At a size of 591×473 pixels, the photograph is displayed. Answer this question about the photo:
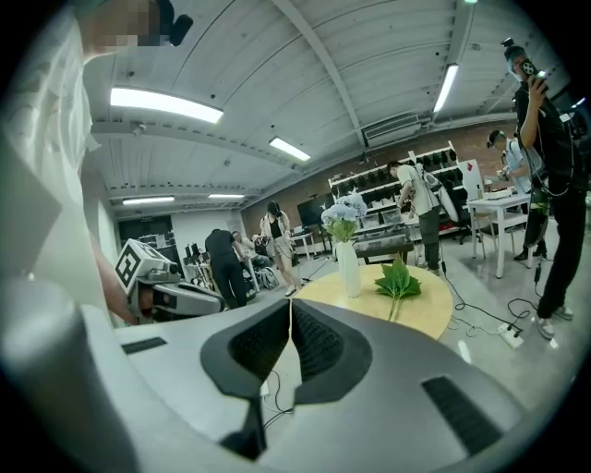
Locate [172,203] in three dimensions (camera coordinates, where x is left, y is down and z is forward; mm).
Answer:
(3644, -872, 3367)

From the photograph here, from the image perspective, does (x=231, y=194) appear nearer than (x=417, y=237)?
No

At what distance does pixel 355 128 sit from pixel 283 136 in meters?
1.531

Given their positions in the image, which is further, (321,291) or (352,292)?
(321,291)

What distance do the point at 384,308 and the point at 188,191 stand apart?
14.576 feet

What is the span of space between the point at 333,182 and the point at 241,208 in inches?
148.09

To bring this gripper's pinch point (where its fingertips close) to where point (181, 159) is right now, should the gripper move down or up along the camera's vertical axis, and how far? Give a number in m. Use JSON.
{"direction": "up", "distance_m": 1.488}

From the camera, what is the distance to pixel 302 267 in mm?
3588

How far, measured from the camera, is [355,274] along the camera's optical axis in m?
0.454

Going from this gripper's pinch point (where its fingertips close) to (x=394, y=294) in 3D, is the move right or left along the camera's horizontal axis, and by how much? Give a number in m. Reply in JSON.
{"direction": "right", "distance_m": 0.318}

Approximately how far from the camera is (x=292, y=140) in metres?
2.739

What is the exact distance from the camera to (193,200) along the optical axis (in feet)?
12.479

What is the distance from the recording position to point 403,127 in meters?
2.138

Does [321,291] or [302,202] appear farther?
[302,202]

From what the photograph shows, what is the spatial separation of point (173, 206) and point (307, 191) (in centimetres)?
452.8

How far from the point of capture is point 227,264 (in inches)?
64.83

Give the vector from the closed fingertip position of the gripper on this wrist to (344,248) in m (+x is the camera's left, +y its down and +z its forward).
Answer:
(-0.186, 0.000, 0.360)

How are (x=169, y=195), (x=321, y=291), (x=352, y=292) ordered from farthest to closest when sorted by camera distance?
(x=169, y=195)
(x=321, y=291)
(x=352, y=292)

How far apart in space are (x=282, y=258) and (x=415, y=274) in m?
1.785

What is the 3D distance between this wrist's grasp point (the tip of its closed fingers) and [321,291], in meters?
0.559

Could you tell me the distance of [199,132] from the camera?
5.548 ft

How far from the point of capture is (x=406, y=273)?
0.334 metres

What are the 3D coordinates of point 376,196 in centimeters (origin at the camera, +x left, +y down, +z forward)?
(-186.9, -82.1, 282.3)

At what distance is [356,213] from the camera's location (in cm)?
43.6

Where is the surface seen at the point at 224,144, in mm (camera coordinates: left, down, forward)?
(1238, -1593, 2124)

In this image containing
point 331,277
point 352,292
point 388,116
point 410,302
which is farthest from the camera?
point 388,116

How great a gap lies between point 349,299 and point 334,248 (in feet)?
9.291
